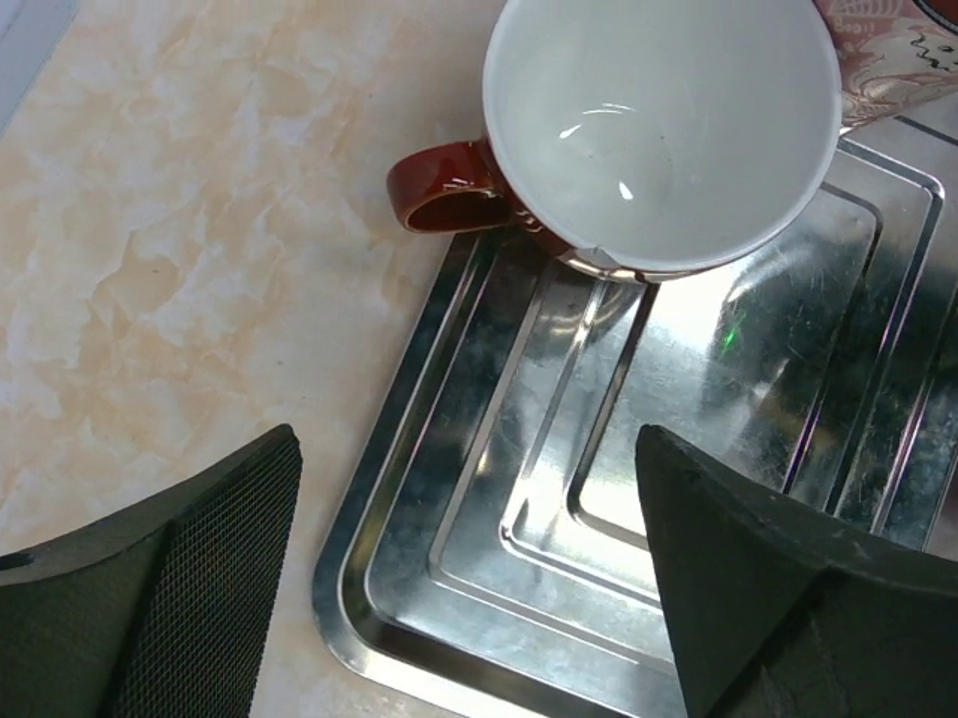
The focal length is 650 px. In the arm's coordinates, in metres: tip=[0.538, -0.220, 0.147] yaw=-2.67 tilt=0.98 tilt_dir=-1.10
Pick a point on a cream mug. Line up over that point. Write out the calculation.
Cream mug: at (653, 153)
Spot straight below the gripper: (464, 437)
Gap right in the image ≈ 0.071 m
Gap up in the image ≈ 0.109 m
Image right, in the arm's axes = (cos(yaw), sin(yaw)) = (cos(-2.67), sin(-2.67)) = (-0.891, -0.454)
Image up, in the arm's axes = (-sin(yaw), cos(yaw)) = (0.454, -0.891)
Move = gap right · image right + gap up · image up = 0.071 · (-0.891, -0.454) + 0.109 · (0.454, -0.891) = (-0.014, -0.129) m
New position = tip + move = (0.538, -0.220) + (-0.014, -0.129) = (0.524, -0.349) m
Length of the move = √((-0.014)² + (-0.129)²) = 0.130 m
Lined up to begin with (within 0.02 m)? 0.130 ≥ 0.02, so no
